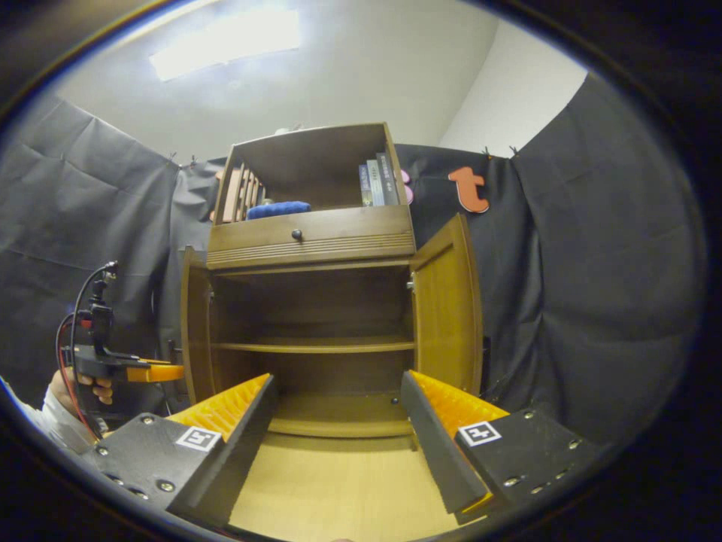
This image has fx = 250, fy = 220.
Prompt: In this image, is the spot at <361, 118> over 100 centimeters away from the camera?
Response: Yes

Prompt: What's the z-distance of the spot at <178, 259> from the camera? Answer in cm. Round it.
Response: ~81 centimeters

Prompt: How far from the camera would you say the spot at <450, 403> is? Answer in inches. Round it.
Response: ~4 inches

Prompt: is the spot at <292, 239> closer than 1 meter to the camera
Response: Yes

